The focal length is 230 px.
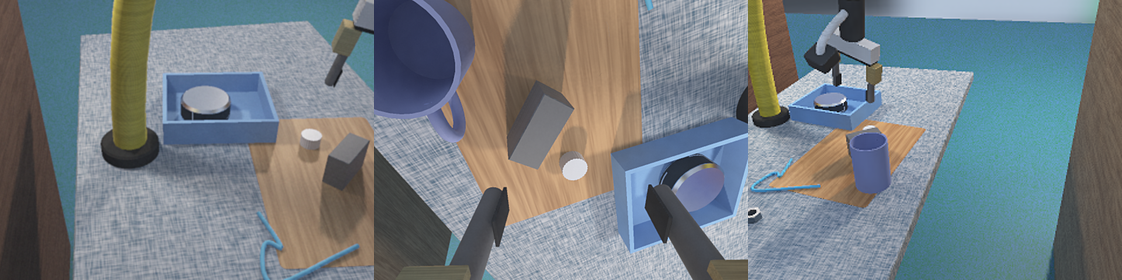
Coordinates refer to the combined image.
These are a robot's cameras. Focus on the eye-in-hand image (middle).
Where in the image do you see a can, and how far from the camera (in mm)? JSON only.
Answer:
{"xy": [693, 180], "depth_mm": 308}

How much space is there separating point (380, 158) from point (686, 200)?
852 mm

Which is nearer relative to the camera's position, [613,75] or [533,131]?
[533,131]

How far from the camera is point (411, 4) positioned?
0.599 ft

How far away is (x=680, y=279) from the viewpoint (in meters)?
0.512

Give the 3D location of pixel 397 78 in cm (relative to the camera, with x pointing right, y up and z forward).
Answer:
(-12.4, 4.7, 17.6)

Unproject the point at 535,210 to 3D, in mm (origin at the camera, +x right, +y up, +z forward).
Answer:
(-36, -96, 317)

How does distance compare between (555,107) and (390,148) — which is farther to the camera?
(390,148)

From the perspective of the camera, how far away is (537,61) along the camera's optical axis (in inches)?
8.99

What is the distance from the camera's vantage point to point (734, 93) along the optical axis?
0.305 meters

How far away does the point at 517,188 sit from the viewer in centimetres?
29.4

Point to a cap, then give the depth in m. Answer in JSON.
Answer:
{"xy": [572, 165], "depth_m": 0.275}

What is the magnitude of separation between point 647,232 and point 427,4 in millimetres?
384

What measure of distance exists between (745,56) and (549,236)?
353 millimetres

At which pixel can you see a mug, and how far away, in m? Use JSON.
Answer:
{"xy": [421, 62], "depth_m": 0.202}

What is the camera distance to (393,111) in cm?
13.6

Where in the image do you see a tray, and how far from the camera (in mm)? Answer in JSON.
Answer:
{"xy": [669, 151], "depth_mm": 282}

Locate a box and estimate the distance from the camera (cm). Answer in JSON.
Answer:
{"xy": [538, 125], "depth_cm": 20.6}

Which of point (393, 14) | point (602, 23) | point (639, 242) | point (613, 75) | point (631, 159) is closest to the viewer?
point (393, 14)

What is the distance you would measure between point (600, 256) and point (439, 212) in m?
0.272

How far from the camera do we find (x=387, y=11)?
0.172 m

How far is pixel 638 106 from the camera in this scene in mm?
279
